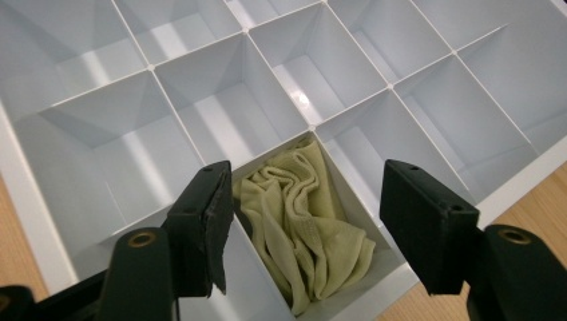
> The divided tray near (219, 100) — depth?
a) 148 millimeters b) 217 millimeters
b
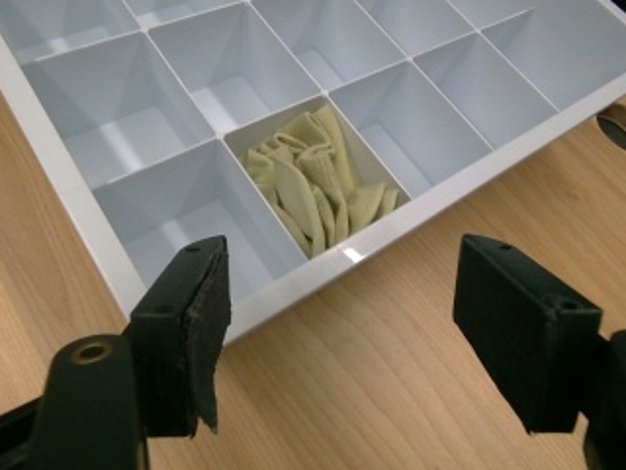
> The crumpled yellowish cloth near (319, 181) — depth?
a) 285 millimeters b) 178 millimeters
b
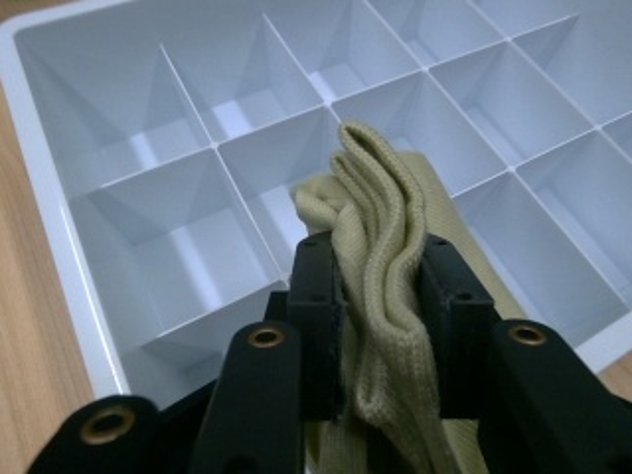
> The spot at (453, 72) — depth?
a) 170 millimeters b) 243 millimeters
b
